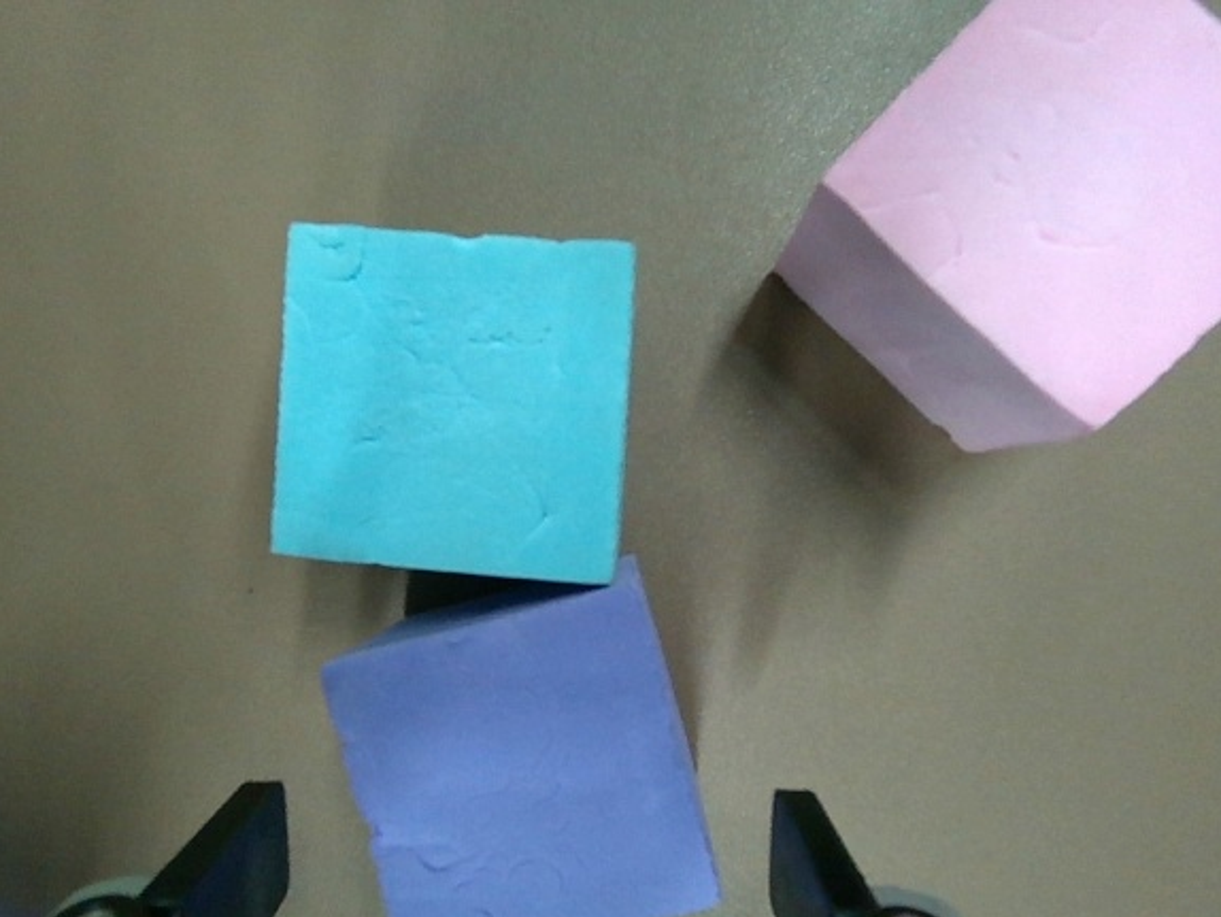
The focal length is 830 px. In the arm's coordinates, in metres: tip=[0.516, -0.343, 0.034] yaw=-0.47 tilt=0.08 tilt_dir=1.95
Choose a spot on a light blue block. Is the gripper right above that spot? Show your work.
Light blue block: at (454, 405)
Spot straight below the gripper: (531, 831)
Offset right in the picture ≈ -0.009 m
Offset up in the picture ≈ 0.083 m
Picture right, in the arm's axes = (cos(yaw), sin(yaw)) = (cos(-0.47), sin(-0.47)) = (0.892, -0.453)
Picture up, in the arm's axes = (-sin(yaw), cos(yaw)) = (0.453, 0.892)
Move = offset right × picture right + offset up × picture up = -0.009 × (0.892, -0.453) + 0.083 × (0.453, 0.892) = (0.030, 0.078) m
Target = tip + move = (0.516, -0.343) + (0.030, 0.078) = (0.546, -0.265) m
Distance to move = √(0.030² + 0.078²) = 0.084 m
Lined up (within 0.02 m)? 0.084 ≥ 0.02, so no
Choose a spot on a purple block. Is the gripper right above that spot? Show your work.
Purple block: at (524, 777)
Spot straight below the gripper: (531, 831)
Offset right in the picture ≈ 0.001 m
Offset up in the picture ≈ 0.017 m
Picture right, in the arm's axes = (cos(yaw), sin(yaw)) = (cos(-0.47), sin(-0.47)) = (0.892, -0.453)
Picture up, in the arm's axes = (-sin(yaw), cos(yaw)) = (0.453, 0.892)
Move = offset right × picture right + offset up × picture up = 0.001 × (0.892, -0.453) + 0.017 × (0.453, 0.892) = (0.009, 0.015) m
Target = tip + move = (0.516, -0.343) + (0.009, 0.015) = (0.525, -0.328) m
Distance to move = √(0.009² + 0.015²) = 0.017 m
Lined up (within 0.02 m)? 0.017 < 0.02, so yes
